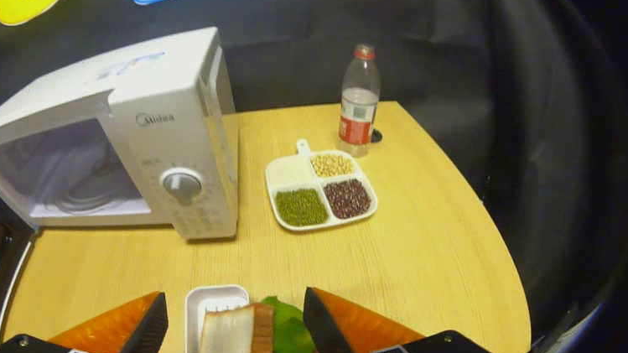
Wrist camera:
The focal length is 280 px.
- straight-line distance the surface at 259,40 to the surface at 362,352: 0.602 metres
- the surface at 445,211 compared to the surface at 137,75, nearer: The surface at 137,75
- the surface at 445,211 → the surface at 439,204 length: 0.018 metres
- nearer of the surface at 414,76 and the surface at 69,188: The surface at 69,188
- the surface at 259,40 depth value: 0.506 metres
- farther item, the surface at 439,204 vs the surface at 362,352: The surface at 439,204
